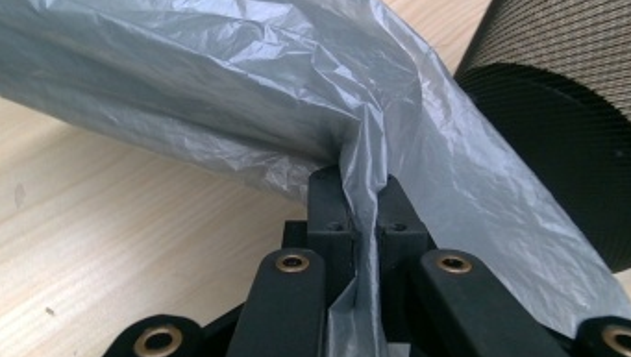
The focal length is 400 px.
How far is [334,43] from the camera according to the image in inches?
4.92

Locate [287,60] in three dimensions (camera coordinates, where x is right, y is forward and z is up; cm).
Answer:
(-0.8, 11.0, 3.2)

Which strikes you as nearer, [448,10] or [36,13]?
[36,13]

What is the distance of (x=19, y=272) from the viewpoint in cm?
23.3

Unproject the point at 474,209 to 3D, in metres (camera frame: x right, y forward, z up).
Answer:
(0.046, 0.117, -0.009)

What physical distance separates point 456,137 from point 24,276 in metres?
0.249

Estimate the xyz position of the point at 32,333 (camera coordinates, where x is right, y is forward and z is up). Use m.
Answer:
(-0.156, 0.219, -0.085)

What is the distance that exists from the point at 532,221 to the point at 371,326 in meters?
0.063

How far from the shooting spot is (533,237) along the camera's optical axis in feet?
0.364

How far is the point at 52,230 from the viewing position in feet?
0.813

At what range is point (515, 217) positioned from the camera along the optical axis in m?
0.114

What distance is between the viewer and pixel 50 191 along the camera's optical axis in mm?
260

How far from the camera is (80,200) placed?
0.852 feet

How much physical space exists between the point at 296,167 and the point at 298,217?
141mm

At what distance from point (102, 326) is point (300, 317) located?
0.213m

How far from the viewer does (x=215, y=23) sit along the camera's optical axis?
11.2 centimetres

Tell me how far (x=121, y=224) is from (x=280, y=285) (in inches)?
8.75

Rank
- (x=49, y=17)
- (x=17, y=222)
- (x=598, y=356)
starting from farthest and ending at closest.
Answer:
(x=17, y=222) > (x=49, y=17) > (x=598, y=356)

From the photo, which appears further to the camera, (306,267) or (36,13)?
(36,13)

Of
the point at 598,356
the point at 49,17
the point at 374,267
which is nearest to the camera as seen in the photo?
the point at 598,356

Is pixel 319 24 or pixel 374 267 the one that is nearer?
pixel 374 267

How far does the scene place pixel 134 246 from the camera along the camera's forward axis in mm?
250

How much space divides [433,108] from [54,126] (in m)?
0.272
